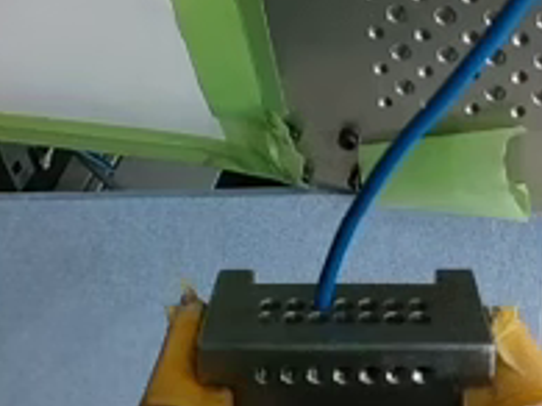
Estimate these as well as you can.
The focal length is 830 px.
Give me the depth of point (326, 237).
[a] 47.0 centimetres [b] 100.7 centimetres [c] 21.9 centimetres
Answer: [a]
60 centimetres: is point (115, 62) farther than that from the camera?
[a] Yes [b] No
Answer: [b]
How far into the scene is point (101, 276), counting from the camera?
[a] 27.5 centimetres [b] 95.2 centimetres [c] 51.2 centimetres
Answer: [c]
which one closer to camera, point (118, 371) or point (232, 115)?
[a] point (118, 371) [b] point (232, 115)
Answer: [b]
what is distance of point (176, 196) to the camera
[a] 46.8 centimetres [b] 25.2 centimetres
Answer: [a]
